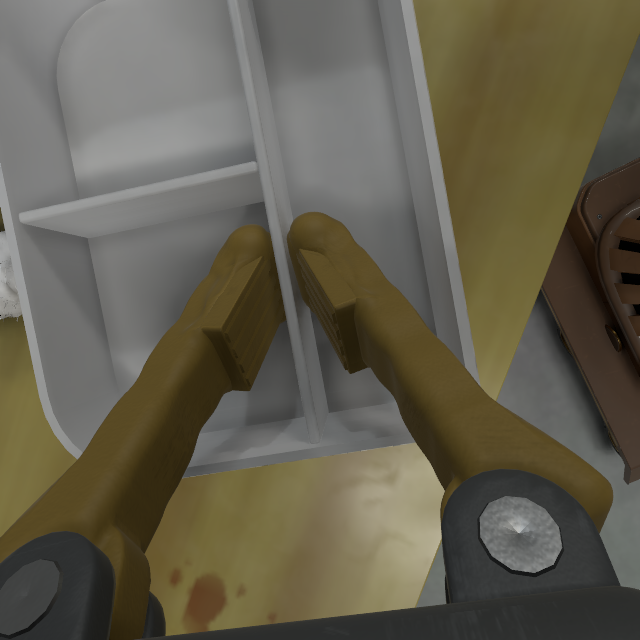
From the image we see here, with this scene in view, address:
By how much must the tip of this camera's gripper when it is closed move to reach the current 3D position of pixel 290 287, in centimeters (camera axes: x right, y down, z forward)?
(0.1, 1.0, -1.9)

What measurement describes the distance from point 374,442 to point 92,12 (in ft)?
0.534

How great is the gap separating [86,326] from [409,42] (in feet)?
0.401

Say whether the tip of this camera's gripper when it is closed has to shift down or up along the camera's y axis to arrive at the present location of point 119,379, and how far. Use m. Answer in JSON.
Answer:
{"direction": "down", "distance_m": 0.038}

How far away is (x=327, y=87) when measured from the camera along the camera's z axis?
0.143 meters

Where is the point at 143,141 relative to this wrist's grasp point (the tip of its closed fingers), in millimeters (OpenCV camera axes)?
(-50, -41, 15)

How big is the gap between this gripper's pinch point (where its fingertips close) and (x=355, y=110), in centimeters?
5.3

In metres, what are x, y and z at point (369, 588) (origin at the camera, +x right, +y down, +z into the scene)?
(0.026, 0.142, 0.238)

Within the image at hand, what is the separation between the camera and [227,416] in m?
0.151

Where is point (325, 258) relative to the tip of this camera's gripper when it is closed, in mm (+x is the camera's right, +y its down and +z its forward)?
(10, 3, -24)

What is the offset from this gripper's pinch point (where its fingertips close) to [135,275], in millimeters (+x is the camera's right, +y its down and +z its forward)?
(-54, 3, 17)

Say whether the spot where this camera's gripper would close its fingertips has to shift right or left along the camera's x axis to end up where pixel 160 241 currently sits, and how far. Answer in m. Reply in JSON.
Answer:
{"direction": "left", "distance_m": 0.045}

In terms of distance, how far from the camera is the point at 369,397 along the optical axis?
14.7cm

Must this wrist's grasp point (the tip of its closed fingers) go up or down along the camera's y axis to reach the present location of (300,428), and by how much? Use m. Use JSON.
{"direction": "down", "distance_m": 0.050}

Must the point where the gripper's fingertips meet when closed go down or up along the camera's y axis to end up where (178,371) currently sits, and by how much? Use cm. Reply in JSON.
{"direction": "down", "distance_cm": 2.9}

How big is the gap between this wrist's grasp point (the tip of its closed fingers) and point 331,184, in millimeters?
30

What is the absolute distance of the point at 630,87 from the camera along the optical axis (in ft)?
2.975

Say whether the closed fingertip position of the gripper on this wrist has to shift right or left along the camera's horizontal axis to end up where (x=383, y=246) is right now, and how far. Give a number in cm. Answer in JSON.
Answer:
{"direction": "right", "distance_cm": 2.9}

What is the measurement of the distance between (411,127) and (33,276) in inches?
4.36

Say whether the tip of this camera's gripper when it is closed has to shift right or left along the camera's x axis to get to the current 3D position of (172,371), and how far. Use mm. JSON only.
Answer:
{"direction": "left", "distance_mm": 22}
